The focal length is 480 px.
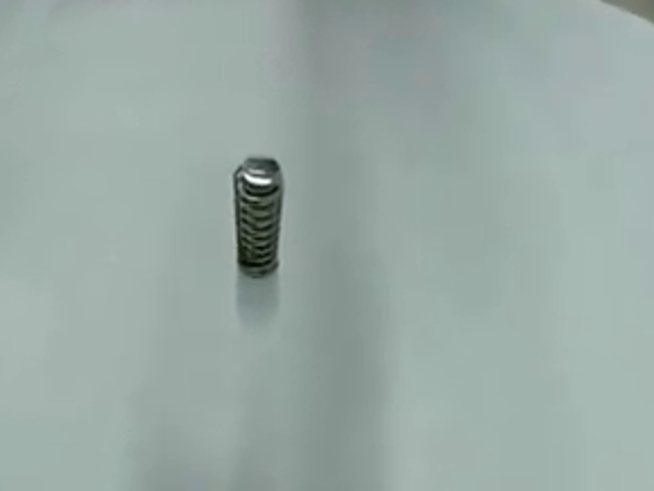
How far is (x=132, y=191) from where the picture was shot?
0.200 meters

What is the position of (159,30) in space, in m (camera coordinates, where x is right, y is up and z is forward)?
(-0.097, 0.137, 0.264)

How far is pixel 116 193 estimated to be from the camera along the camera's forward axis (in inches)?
7.81

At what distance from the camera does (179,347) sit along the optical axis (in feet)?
0.549

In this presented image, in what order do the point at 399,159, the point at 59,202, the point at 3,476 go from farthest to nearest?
the point at 399,159, the point at 59,202, the point at 3,476

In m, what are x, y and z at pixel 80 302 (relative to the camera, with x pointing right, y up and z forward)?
(-0.097, -0.021, 0.170)

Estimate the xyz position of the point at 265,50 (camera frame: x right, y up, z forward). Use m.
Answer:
(-0.031, 0.114, 0.262)

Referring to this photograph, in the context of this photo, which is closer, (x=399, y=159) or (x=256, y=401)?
(x=256, y=401)

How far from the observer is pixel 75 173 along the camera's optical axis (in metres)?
0.202

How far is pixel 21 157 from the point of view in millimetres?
204

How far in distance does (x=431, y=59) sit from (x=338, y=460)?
0.771 ft

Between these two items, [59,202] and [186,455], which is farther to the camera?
[59,202]

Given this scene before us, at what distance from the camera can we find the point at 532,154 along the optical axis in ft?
0.820

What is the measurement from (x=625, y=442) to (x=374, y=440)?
0.403 ft

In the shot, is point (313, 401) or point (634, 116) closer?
point (313, 401)

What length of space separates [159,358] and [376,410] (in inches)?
3.24

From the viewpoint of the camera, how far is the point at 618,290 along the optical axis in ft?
0.702

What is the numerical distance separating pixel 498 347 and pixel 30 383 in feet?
0.614

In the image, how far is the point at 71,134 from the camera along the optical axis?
8.41 inches

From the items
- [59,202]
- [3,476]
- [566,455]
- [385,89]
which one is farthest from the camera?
[385,89]

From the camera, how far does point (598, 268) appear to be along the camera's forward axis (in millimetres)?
218

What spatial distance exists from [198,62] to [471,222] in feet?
0.553
